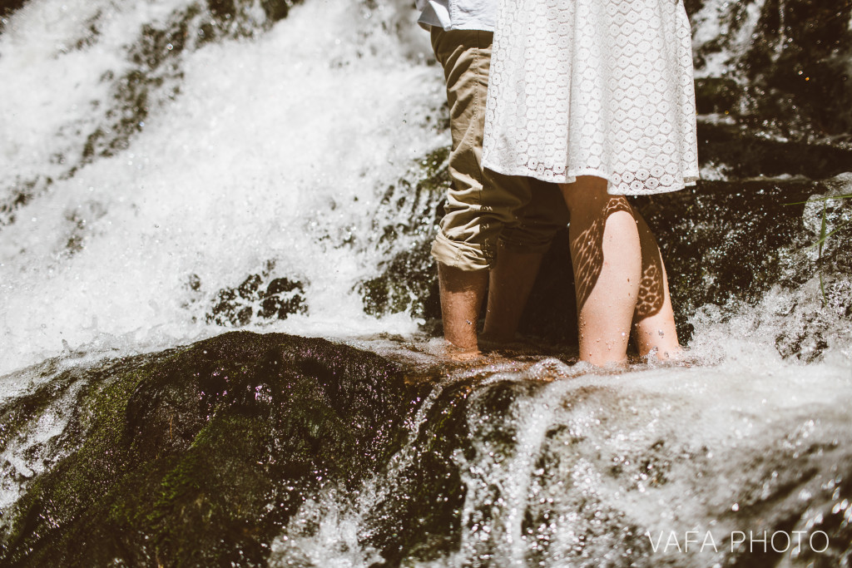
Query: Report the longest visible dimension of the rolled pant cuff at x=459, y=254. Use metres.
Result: 0.15 meters
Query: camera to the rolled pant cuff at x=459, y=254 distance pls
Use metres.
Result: 1.62 meters
